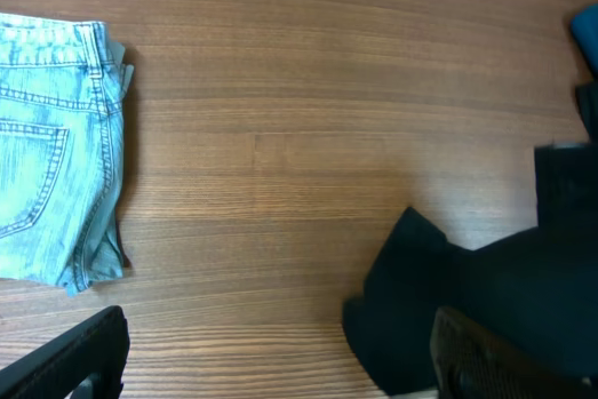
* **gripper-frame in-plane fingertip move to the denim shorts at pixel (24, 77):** Left 25.9 centimetres; up 1.6 centimetres
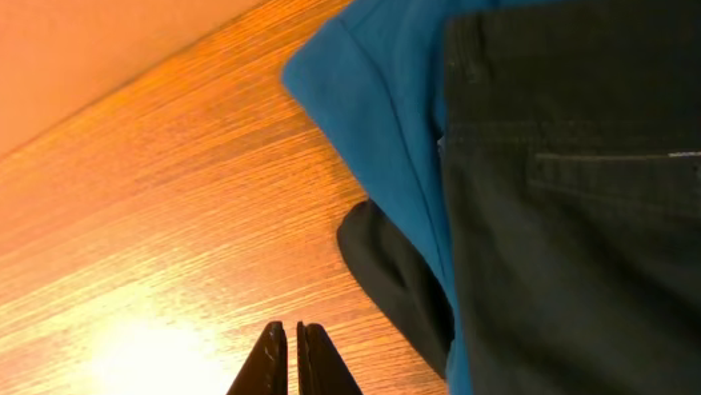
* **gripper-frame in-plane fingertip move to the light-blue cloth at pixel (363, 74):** Right 3.6 centimetres; up 2.3 centimetres
